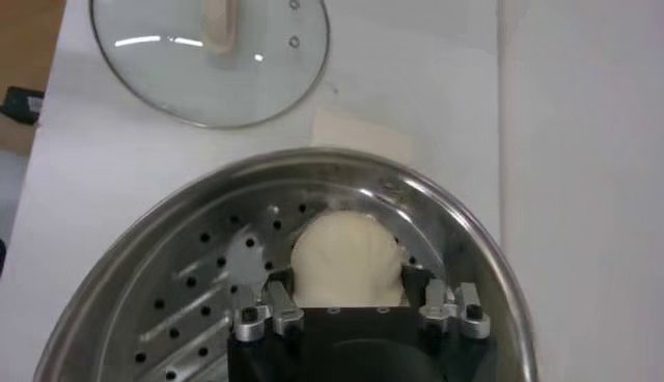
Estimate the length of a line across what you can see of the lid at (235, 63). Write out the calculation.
Real size ≈ 26.2 cm
Edge pixels: (108, 63), (324, 63)
Size in the image = 324 - 108 = 216 px
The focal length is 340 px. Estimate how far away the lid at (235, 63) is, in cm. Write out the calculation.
Distance = focal length · real size / size in the image = 340 · 26.2 / 216 = 41.2 cm
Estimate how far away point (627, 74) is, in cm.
60.6
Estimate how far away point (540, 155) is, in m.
0.530
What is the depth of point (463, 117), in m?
0.511
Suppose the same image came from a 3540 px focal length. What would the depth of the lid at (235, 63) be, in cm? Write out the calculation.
Distance = focal length · real size / size in the image = 3540 · 26.2 / 216 = 429.4 cm
